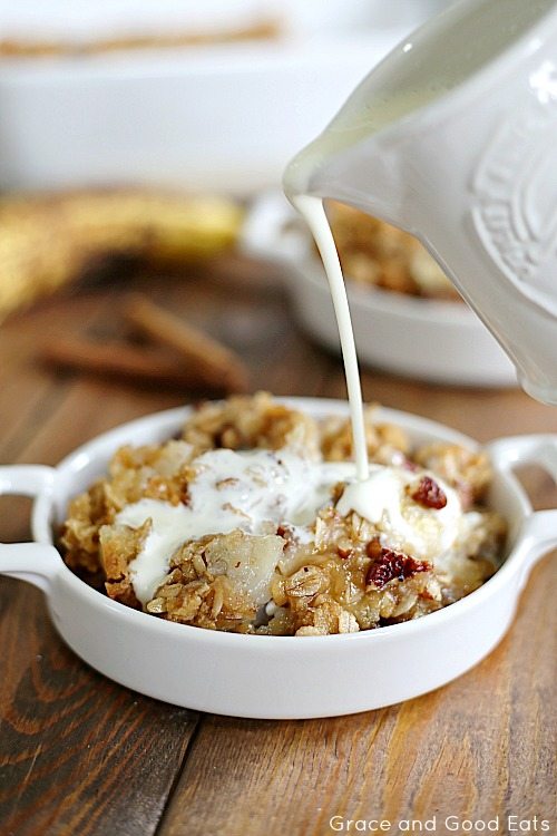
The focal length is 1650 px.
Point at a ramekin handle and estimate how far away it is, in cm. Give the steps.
Pixel: (273, 231)
Opposite edges: (253, 203), (295, 261)
Apparent size = √((295 − 253)² + (261 − 203)²) = 72 px
Actual size ≈ 2.7 cm
Depth = focal length × actual size ÷ apparent size = 1650 × 2.7 ÷ 72 = 61.9 cm
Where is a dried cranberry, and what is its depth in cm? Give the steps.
Pixel: (393, 567)
Opposite edges: (365, 575), (426, 561)
Apparent size = √((426 − 365)² + (575 − 561)²) = 63 px
Actual size ≈ 1.5 cm
Depth = focal length × actual size ÷ apparent size = 1650 × 1.5 ÷ 63 = 39.3 cm
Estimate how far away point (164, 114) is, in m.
0.67
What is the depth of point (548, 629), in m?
0.43
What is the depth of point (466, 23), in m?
0.38
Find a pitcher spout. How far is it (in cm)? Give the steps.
Pixel: (352, 177)
Opposite edges: (293, 158), (410, 195)
Apparent size = √((410 − 293)² + (195 − 158)²) = 123 px
Actual size ≈ 2.7 cm
Depth = focal length × actual size ÷ apparent size = 1650 × 2.7 ÷ 123 = 36.2 cm
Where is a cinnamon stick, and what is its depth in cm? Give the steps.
Pixel: (125, 363)
Opposite edges: (42, 348), (225, 390)
Apparent size = √((225 − 42)² + (390 − 348)²) = 188 px
Actual size ≈ 6.4 cm
Depth = focal length × actual size ÷ apparent size = 1650 × 6.4 ÷ 188 = 56.2 cm
